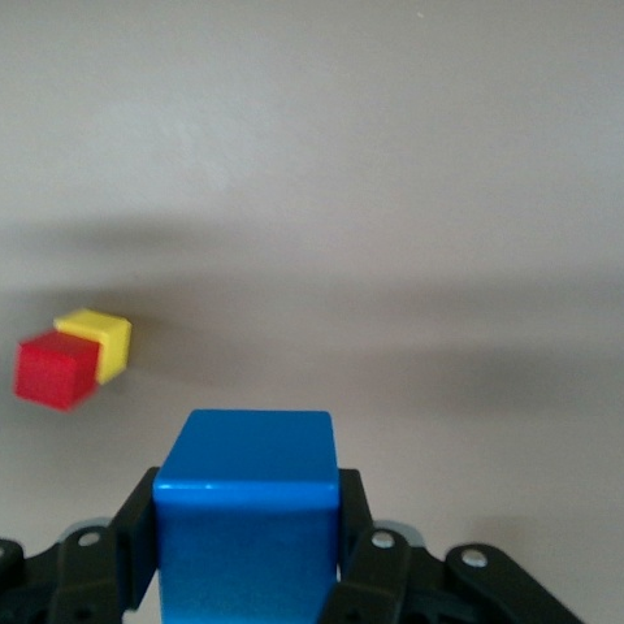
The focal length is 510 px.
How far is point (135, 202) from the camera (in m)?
0.462
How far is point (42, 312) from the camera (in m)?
0.497
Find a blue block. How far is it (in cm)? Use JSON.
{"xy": [247, 514], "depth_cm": 12.8}
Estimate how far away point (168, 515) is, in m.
0.130
